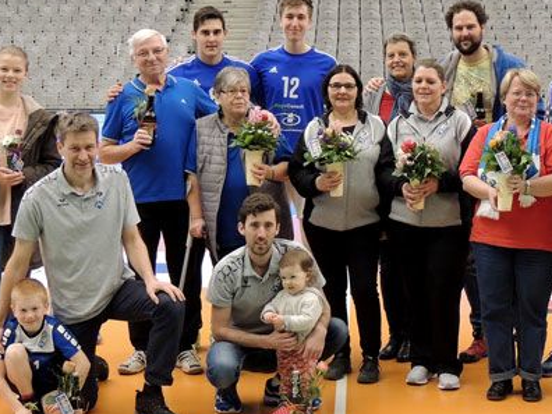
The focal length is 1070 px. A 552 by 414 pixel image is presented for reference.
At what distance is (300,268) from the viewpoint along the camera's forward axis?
16.5 ft

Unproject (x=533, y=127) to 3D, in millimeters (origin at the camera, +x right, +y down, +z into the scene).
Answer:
(1259, -389, 5163)

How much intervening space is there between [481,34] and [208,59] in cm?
160

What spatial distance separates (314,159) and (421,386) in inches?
51.9

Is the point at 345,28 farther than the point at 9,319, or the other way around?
the point at 345,28

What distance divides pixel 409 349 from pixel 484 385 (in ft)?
2.00

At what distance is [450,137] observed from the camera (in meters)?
5.48

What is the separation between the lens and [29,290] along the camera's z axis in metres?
4.92

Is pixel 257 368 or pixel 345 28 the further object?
pixel 345 28

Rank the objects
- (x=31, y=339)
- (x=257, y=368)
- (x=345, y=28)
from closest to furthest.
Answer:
1. (x=31, y=339)
2. (x=257, y=368)
3. (x=345, y=28)

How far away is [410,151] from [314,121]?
0.60 m

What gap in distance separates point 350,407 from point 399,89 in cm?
183

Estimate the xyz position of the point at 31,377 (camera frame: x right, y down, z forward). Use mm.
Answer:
(-1125, 783, 4989)

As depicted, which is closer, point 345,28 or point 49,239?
point 49,239

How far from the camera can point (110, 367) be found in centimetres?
609

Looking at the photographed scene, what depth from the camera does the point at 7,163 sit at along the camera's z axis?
18.0 feet

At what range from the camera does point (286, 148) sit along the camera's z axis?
6035 mm

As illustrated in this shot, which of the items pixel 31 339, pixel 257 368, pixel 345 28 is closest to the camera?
pixel 31 339

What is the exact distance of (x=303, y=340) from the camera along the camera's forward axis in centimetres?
504

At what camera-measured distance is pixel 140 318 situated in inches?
201

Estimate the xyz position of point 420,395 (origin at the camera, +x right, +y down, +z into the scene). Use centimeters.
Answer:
(73, 96, 539)

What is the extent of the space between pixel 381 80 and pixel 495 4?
51.7 ft

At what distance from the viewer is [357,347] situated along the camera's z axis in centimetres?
644
